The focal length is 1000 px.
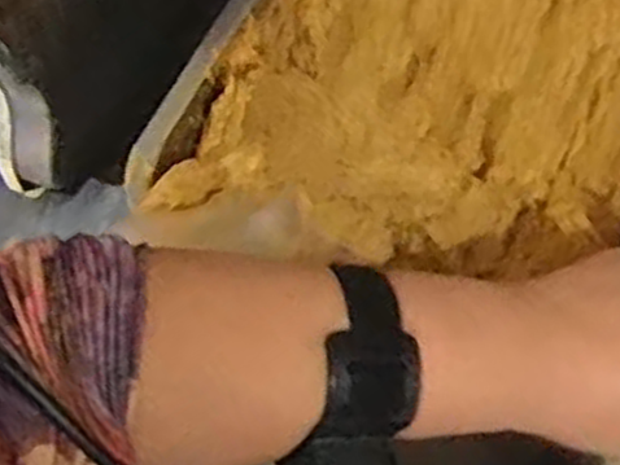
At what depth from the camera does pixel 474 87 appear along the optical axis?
2.007 ft

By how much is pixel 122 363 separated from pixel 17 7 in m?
0.230

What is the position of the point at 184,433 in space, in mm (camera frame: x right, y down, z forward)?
(-43, 68, 343)

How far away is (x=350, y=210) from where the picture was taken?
0.512 m

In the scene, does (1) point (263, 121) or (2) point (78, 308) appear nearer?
(2) point (78, 308)

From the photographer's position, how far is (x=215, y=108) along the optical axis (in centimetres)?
53.2

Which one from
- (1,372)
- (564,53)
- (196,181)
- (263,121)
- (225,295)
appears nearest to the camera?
(1,372)

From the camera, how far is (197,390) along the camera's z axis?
0.338 metres

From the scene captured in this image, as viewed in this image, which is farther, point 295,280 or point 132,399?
point 295,280

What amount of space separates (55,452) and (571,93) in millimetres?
388

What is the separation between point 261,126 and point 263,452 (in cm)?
22.5

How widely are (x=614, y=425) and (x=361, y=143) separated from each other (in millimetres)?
231

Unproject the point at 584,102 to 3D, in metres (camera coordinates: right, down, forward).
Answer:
(0.162, -0.076, 0.584)

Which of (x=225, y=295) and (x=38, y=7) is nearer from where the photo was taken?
(x=225, y=295)

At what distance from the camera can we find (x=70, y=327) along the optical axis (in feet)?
1.043

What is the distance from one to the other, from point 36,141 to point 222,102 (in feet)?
0.467

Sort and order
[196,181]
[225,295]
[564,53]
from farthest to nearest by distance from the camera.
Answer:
[564,53] > [196,181] > [225,295]

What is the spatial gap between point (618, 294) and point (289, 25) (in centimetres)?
27.2

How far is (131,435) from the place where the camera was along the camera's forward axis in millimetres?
334

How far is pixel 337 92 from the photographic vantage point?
0.574 m

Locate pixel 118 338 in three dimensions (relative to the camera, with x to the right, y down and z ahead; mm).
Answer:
(-61, 34, 322)

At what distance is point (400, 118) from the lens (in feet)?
1.894

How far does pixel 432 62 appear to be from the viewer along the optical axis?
606mm
